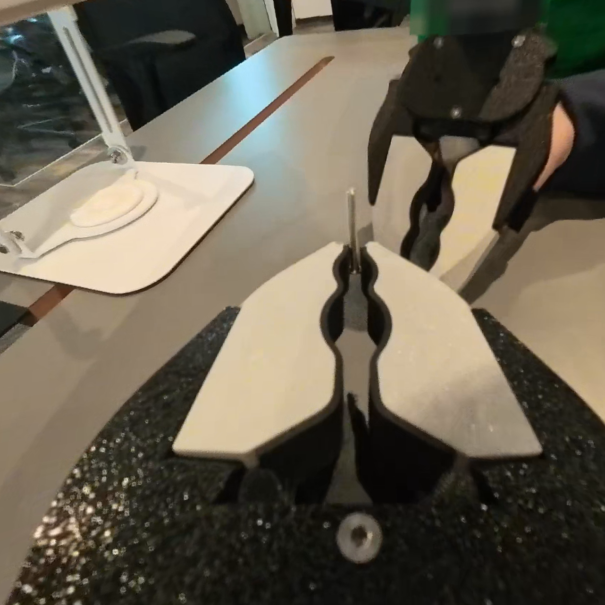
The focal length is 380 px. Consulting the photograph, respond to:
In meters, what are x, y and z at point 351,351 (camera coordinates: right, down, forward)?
(0.028, 0.025, 0.203)

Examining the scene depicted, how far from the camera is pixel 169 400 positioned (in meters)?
0.078

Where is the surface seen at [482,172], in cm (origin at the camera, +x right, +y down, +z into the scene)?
(9.0, -6.5, 17.4)

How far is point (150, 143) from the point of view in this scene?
473 mm

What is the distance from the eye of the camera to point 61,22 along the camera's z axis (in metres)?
0.316

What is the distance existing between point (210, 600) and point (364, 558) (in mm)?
19

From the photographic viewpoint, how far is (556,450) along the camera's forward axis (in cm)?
6.1

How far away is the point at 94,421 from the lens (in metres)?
0.217

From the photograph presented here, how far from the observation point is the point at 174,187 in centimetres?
37.1

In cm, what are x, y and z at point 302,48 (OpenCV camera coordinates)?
(0.3, -45.1, 64.1)

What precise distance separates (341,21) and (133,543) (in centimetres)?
101.7

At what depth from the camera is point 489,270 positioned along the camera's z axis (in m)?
0.215

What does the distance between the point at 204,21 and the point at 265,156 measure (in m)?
1.020

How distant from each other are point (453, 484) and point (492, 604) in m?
0.016

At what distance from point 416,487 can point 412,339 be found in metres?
0.030

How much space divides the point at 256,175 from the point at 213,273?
13.2 cm

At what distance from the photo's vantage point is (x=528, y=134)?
162mm

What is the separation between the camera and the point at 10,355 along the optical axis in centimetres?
26.8
